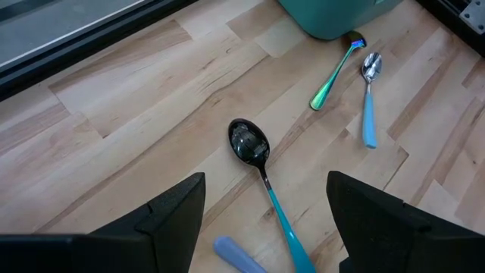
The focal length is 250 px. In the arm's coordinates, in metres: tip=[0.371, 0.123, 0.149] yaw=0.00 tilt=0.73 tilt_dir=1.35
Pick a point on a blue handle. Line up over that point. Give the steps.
Blue handle: at (286, 228)
Spot straight below the gripper: (224, 210)
Error right in the picture ≈ 0.065 m
Error up in the picture ≈ -0.018 m
Picture right, in the arm's axes = (cos(yaw), sin(yaw)) = (cos(0.00), sin(0.00)) = (1.000, 0.000)
Picture up, in the arm's axes = (-sin(yaw), cos(yaw)) = (0.000, 1.000)
Move = error right * picture right + error up * picture up = 0.065 * (1.000, 0.000) + (-0.018) * (0.000, 1.000) = (0.065, -0.018) m
Target = tip + move = (0.371, 0.123) + (0.065, -0.018) = (0.436, 0.105) m
Length of the move = sqrt(0.065^2 + (-0.018)^2) = 0.067 m
Lined up to begin with (within 0.02 m)? 0.067 >= 0.02, so no
